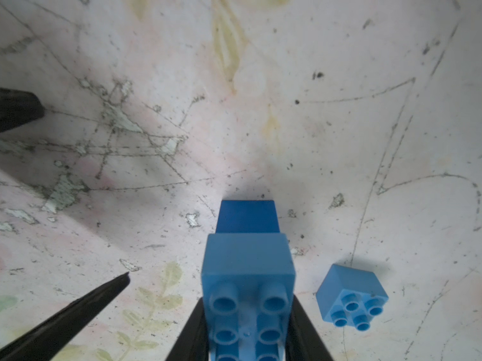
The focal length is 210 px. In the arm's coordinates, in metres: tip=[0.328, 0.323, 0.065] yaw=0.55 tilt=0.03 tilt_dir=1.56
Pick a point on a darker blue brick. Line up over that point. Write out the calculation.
Darker blue brick: at (247, 216)
Going straight down, the gripper lands at: (245, 309)
Gap right in the picture ≈ 0.002 m
Gap up in the picture ≈ 0.024 m
Picture right, in the arm's axes = (cos(yaw), sin(yaw)) = (cos(0.55), sin(0.55)) = (0.853, 0.523)
Picture up, in the arm's axes = (-sin(yaw), cos(yaw)) = (-0.523, 0.853)
Move = gap right * picture right + gap up * picture up = 0.002 * (0.853, 0.523) + 0.024 * (-0.523, 0.853) = (-0.011, 0.022) m
New position = tip + move = (0.328, 0.323) + (-0.011, 0.022) = (0.317, 0.345) m
Length of the move = sqrt((-0.011)^2 + 0.022^2) = 0.025 m
Lined up already (within 0.02 m)? 0.025 >= 0.02, so no
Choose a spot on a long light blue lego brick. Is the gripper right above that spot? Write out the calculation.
Long light blue lego brick: at (248, 264)
Going straight down, the gripper lands at: (245, 309)
Gap right in the picture ≈ 0.001 m
Gap up in the picture ≈ 0.034 m
Picture right, in the arm's axes = (cos(yaw), sin(yaw)) = (cos(0.55), sin(0.55)) = (0.853, 0.523)
Picture up, in the arm's axes = (-sin(yaw), cos(yaw)) = (-0.523, 0.853)
Move = gap right * picture right + gap up * picture up = 0.001 * (0.853, 0.523) + 0.034 * (-0.523, 0.853) = (-0.017, 0.030) m
New position = tip + move = (0.328, 0.323) + (-0.017, 0.030) = (0.311, 0.353) m
Length of the move = sqrt((-0.017)^2 + 0.030^2) = 0.034 m
Lined up (within 0.02 m)? 0.034 >= 0.02, so no
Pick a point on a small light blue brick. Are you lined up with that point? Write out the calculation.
Small light blue brick: at (351, 297)
Going straight down, the gripper lands at: (245, 309)
Gap right in the picture ≈ 0.067 m
Gap up in the picture ≈ -0.030 m, after correcting for the viewing angle (in raw pixels, the point is above the landing spot)
Picture right, in the arm's axes = (cos(yaw), sin(yaw)) = (cos(0.55), sin(0.55)) = (0.853, 0.523)
Picture up, in the arm's axes = (-sin(yaw), cos(yaw)) = (-0.523, 0.853)
Move = gap right * picture right + gap up * picture up = 0.067 * (0.853, 0.523) + (-0.030) * (-0.523, 0.853) = (0.073, 0.009) m
New position = tip + move = (0.328, 0.323) + (0.073, 0.009) = (0.401, 0.332) m
Length of the move = sqrt(0.073^2 + 0.009^2) = 0.074 m
Lined up (within 0.02 m)? 0.074 >= 0.02, so no
